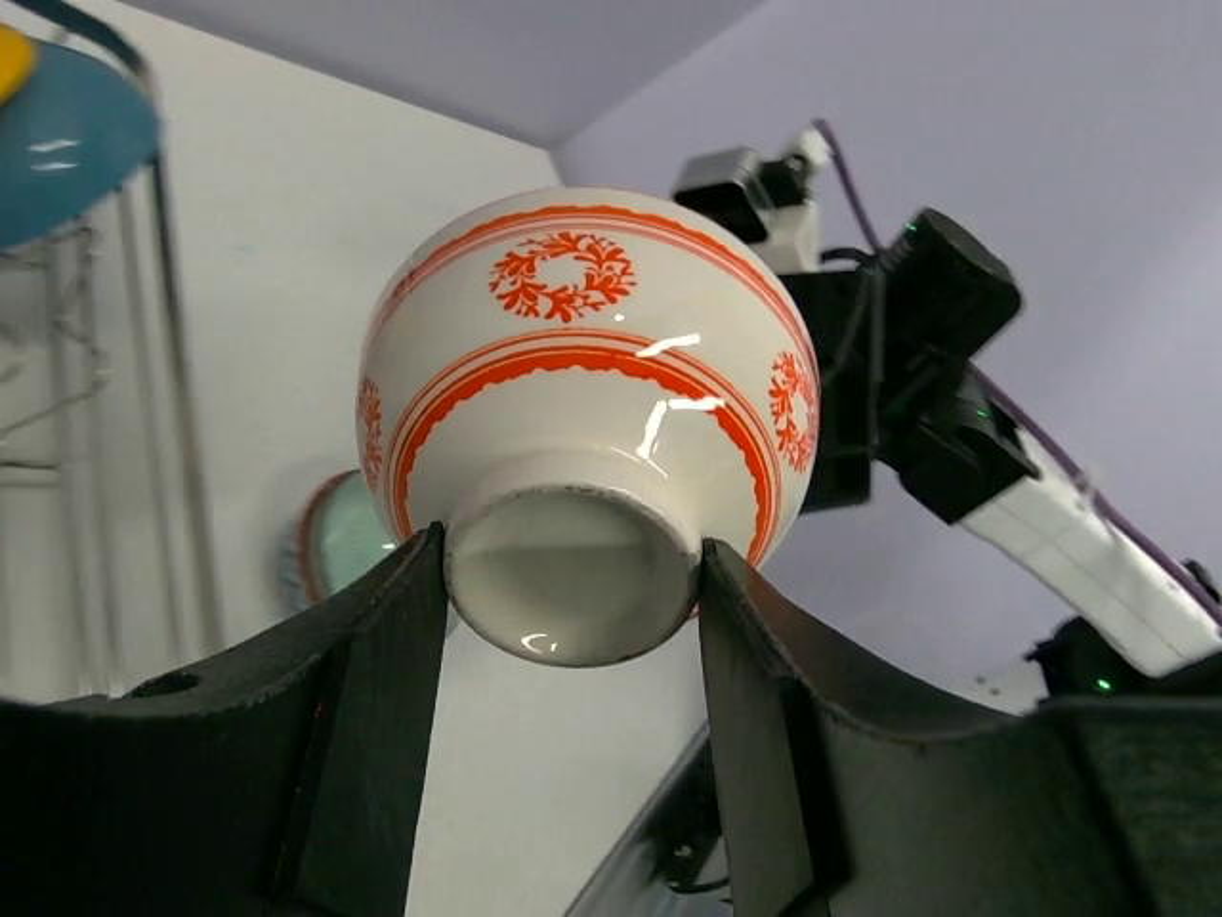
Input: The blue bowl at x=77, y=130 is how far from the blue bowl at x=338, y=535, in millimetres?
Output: 220
